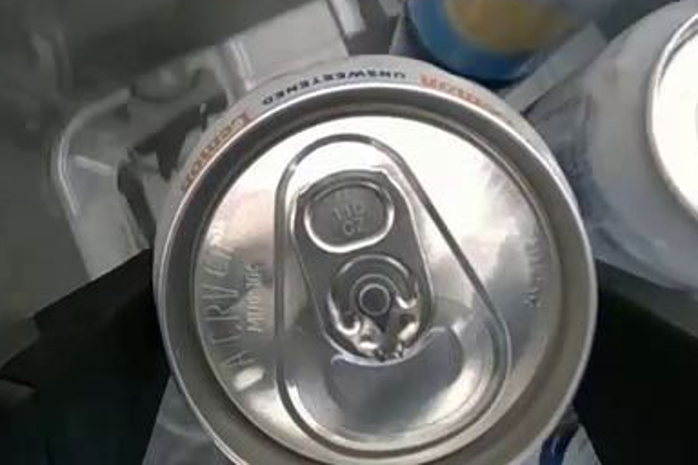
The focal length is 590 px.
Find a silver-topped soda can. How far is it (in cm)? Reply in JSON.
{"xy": [377, 284], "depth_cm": 8.5}
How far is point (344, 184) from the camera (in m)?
0.086
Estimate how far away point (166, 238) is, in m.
0.084
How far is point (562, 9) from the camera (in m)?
0.168
